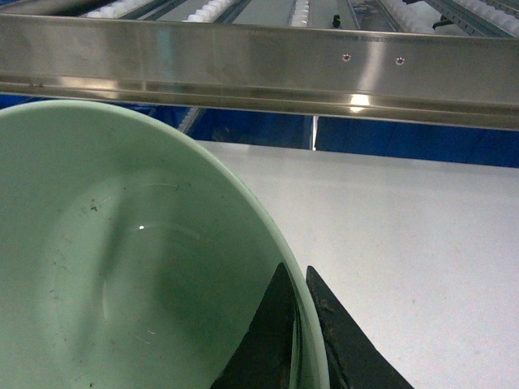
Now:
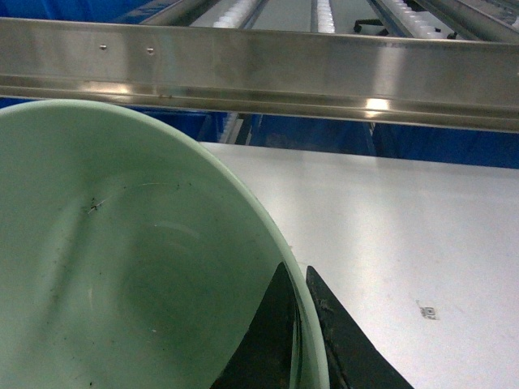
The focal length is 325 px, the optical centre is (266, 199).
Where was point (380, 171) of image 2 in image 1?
[247, 158]
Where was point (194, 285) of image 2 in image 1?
moved
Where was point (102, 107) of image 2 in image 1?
on the gripper
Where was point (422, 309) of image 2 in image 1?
hidden
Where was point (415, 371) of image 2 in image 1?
hidden
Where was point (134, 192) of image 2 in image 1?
moved
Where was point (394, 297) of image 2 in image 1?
hidden
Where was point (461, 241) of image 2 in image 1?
[302, 225]
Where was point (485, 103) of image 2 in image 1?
[318, 88]
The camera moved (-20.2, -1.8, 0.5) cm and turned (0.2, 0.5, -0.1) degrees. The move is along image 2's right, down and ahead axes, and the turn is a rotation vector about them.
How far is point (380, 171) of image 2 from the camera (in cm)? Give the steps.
Same point in image 1: (247, 158)
Lens distortion: small
Corrected for the turn = (247, 158) rotated by (-0.2, -0.5, 0.1) degrees = (244, 159)
Parallax in x = 244 - 380 = -136 px
Pixels from centre = 244 - 266 = -22 px
Depth = (focal length * move right - pixels from centre * move ahead) / parallax = (325 * (-20.2) - (-22) * 0.5) / (-136) = (-6565 - (-11)) / (-136) = -6554 / (-136) = 48.2 cm
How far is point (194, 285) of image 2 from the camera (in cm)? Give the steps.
Same point in image 1: it moved, so can't triangulate
Depth ≈ 11.0 cm
